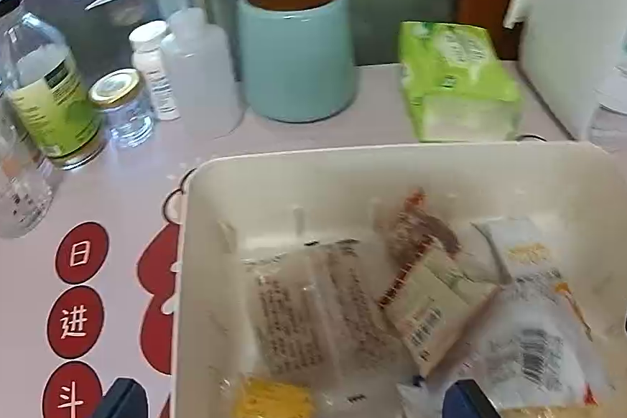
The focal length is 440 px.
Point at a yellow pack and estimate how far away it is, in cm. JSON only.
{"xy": [274, 403], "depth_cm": 24.1}
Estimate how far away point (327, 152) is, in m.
0.275
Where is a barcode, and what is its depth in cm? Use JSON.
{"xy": [537, 357], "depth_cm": 20.4}
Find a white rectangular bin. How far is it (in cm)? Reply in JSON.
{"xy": [214, 184], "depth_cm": 28.7}
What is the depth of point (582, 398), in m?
0.186
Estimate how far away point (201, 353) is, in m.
0.245
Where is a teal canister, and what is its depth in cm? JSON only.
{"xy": [296, 47], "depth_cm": 34.0}
